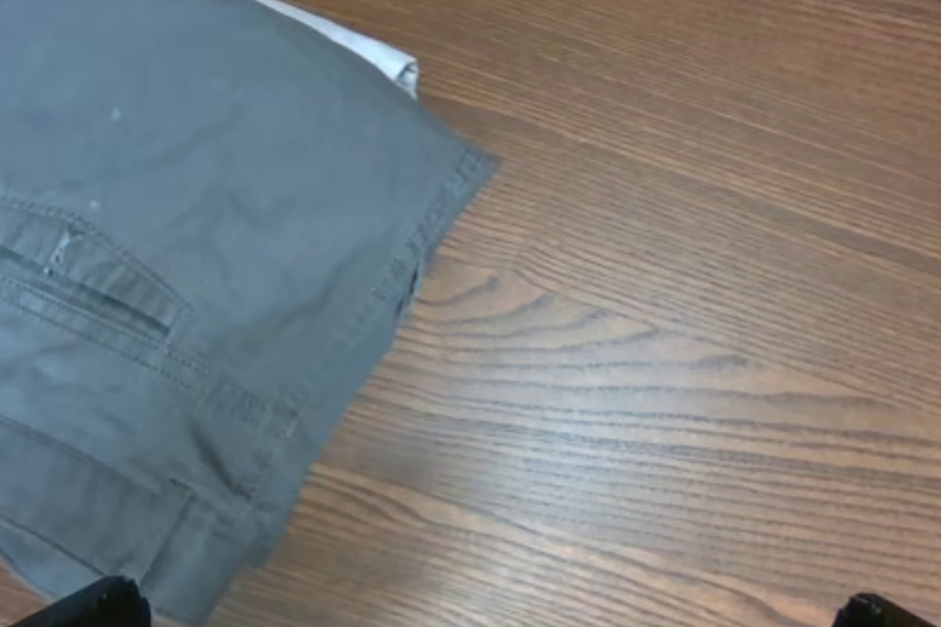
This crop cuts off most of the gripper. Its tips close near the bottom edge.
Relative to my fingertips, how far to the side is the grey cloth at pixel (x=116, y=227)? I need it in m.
0.164 to the left
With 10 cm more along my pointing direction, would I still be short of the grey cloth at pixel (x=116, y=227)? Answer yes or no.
Yes
